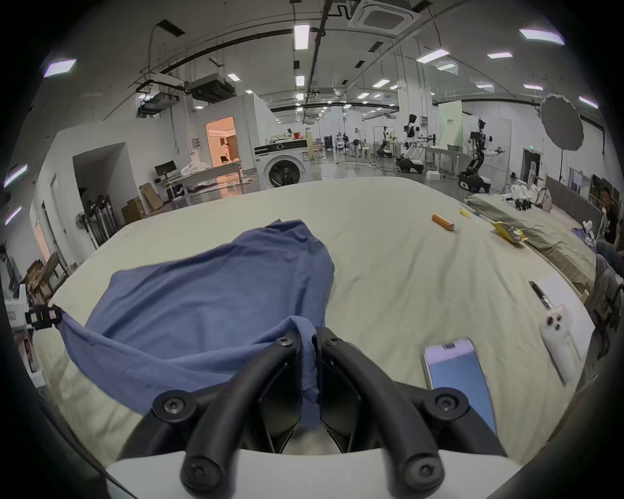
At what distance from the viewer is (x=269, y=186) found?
1969 mm

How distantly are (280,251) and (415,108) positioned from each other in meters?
7.50

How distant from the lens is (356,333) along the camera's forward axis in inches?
8.37

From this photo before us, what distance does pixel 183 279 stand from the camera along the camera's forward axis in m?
0.32

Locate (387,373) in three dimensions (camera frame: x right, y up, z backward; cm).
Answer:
(8.2, -13.5, -16.2)

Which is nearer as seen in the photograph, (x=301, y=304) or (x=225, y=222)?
(x=301, y=304)

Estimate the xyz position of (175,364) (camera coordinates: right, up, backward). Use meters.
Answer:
(-0.129, -0.108, -0.121)

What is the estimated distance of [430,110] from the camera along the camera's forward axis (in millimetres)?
4491

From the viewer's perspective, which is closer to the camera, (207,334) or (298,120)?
(207,334)

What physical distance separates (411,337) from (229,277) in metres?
0.31

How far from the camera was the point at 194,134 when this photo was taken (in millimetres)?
5002

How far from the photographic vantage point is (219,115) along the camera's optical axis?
498.6cm

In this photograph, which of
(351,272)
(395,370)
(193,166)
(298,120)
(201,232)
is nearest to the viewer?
(395,370)

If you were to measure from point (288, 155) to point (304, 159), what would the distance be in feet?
0.60

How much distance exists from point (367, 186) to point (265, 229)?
591mm

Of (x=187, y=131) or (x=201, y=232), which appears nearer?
(x=201, y=232)

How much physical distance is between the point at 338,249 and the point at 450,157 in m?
5.90

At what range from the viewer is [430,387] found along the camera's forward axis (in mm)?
130

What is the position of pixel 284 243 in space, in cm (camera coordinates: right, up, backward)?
(-5.7, 1.3, -38.4)

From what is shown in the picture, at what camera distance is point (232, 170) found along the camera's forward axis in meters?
1.86

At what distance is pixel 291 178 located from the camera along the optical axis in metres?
2.02

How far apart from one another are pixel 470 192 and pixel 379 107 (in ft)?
20.43

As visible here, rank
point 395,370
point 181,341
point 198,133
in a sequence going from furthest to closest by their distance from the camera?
point 198,133 → point 181,341 → point 395,370
